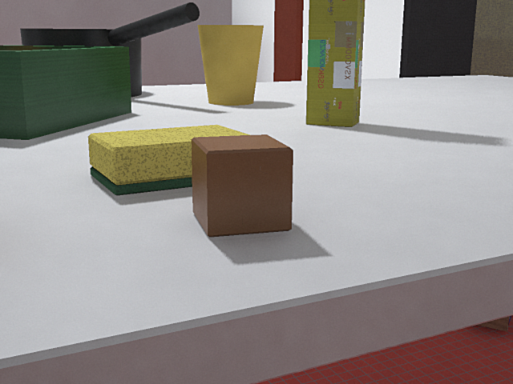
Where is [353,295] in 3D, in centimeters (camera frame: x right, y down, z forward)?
(3.6, 3.8, 22.8)

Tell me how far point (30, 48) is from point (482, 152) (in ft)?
1.70

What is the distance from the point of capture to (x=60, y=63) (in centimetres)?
57.2

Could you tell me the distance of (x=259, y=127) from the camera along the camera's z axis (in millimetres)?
612

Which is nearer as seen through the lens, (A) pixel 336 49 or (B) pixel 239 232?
(B) pixel 239 232

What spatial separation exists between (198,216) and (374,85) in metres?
0.88

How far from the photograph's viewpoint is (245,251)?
0.869 feet

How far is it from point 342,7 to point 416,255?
1.275 feet

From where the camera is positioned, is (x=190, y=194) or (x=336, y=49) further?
(x=336, y=49)

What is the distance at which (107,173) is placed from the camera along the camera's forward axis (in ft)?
1.18

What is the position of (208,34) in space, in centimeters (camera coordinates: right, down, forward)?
(-6.0, -19.8, 77.0)

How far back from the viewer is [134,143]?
360 millimetres

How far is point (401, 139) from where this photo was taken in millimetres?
548

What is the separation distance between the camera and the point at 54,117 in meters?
0.57

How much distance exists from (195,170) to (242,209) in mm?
37

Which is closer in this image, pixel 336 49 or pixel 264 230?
pixel 264 230

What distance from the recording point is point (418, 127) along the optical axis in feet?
2.03
